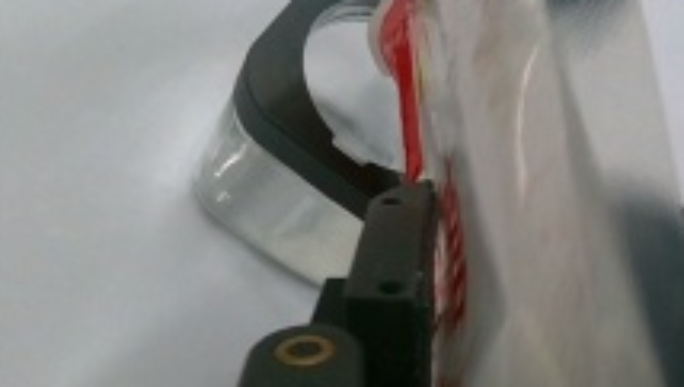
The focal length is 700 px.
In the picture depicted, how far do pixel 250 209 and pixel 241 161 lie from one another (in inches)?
0.89

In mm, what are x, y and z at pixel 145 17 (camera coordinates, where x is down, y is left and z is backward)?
(-64, 71, -274)

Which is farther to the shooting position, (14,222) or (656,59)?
(656,59)

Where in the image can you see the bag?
[538, 171]

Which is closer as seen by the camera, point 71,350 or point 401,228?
point 401,228

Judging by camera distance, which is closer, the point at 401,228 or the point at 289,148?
the point at 401,228

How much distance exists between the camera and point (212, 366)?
0.238 meters

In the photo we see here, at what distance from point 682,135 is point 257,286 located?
24.8 cm

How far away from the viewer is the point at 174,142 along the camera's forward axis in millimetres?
260

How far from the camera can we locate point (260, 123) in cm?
18.6

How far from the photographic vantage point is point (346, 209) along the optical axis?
0.195 metres

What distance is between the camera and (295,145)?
184 millimetres

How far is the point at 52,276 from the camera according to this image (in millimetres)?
232

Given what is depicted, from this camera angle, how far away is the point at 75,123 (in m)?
0.251

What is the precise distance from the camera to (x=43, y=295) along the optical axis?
0.750 feet

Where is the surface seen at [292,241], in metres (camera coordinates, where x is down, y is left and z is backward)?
(0.016, 0.016, -0.239)

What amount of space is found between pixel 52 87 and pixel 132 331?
0.087 metres

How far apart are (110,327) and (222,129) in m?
0.073
